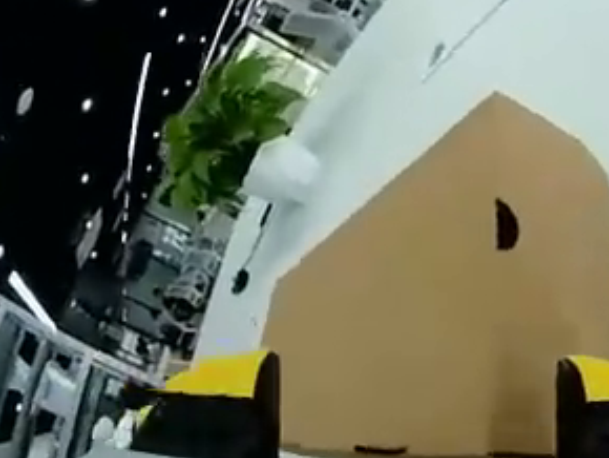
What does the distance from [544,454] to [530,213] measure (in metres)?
0.09

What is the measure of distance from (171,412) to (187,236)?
6.42 meters

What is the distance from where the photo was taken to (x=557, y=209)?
15.9 cm

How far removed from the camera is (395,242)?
21.5cm

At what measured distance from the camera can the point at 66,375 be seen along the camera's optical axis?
232.9cm

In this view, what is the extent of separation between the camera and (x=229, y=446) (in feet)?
0.25

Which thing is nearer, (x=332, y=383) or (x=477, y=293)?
(x=477, y=293)

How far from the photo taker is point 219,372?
104mm

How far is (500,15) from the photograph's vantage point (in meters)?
0.41

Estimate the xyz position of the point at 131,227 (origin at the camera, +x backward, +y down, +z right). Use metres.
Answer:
(-6.318, 0.057, -2.613)

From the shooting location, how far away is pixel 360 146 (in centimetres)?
71.4

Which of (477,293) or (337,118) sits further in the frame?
(337,118)

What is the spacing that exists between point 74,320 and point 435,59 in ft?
10.02

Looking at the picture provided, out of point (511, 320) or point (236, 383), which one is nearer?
point (236, 383)

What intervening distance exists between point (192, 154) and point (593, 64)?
0.73m

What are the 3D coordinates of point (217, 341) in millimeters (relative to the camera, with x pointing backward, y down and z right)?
(-1304, 341, -272)

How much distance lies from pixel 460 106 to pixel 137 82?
5496mm

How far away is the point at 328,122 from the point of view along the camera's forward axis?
1070 millimetres

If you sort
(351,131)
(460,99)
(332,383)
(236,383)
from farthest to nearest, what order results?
1. (351,131)
2. (460,99)
3. (332,383)
4. (236,383)

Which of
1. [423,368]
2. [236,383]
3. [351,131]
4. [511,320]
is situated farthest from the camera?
[351,131]

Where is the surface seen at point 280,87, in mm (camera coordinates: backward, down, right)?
(-878, -286, -55)

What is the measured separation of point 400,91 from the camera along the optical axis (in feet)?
2.06

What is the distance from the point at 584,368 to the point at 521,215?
0.243 feet
